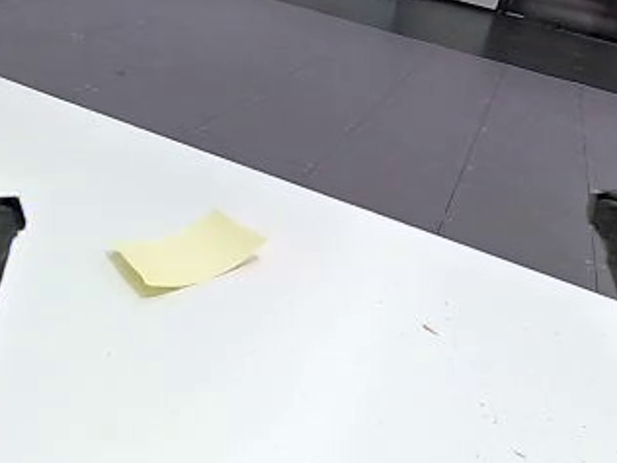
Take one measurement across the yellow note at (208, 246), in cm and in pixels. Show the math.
Real size: about 9.5 cm
Endpoints: (126, 275), (255, 231)
Size in pixels = sqrt((255 - 126)^2 + (275 - 231)^2) = 136 px
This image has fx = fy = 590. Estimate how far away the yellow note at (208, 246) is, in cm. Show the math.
Distance from the camera = focal length * real size / size in pixels = 590 * 9.5 / 136 = 41.2 cm
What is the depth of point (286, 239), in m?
0.43
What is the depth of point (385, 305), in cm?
38.0
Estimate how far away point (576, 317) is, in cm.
41.2
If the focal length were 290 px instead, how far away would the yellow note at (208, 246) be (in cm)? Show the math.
Distance from the camera = focal length * real size / size in pixels = 290 * 9.5 / 136 = 20.3 cm
